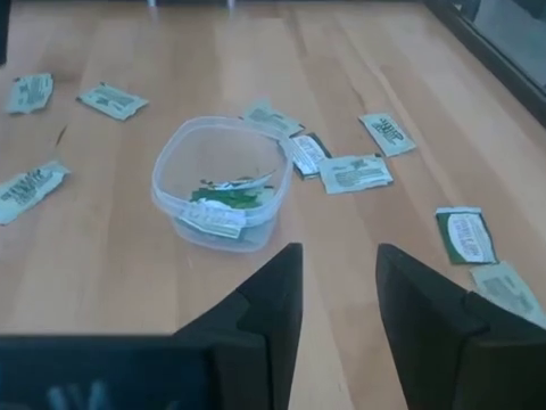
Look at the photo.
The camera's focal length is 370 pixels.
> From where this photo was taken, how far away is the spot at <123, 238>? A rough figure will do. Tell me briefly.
27 centimetres from the camera.
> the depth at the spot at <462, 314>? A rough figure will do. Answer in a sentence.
I'd say 6 centimetres.
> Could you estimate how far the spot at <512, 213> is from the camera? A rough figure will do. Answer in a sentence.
It's roughly 29 centimetres from the lens.
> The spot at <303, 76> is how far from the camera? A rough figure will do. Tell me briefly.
Somewhere near 41 centimetres.
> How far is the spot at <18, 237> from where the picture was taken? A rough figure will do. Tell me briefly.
27 centimetres, roughly.
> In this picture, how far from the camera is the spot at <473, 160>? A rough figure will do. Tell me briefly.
33 centimetres or so.
